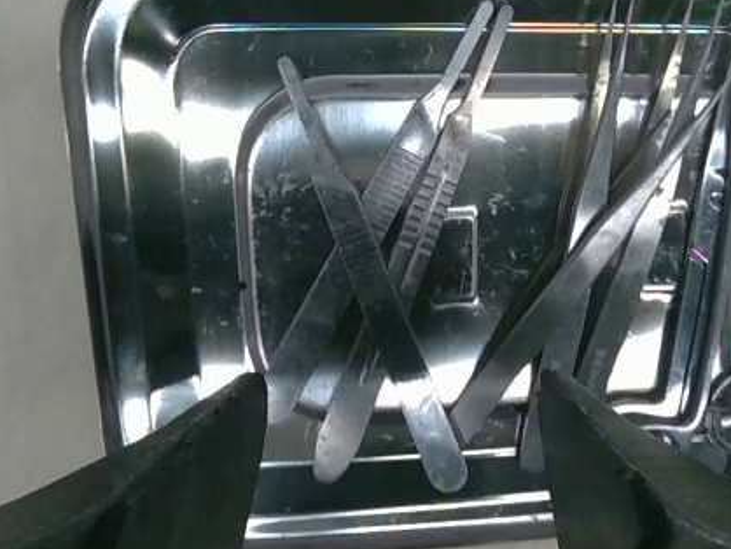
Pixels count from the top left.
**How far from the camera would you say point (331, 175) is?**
It's roughly 7 inches from the lens.

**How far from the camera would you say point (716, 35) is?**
It's roughly 7 inches from the lens.

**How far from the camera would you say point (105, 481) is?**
It's roughly 4 inches from the lens.

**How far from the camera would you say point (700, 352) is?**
It's roughly 7 inches from the lens.

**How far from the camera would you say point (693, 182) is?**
It's roughly 7 inches from the lens.

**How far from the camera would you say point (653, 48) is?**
It's roughly 7 inches from the lens.

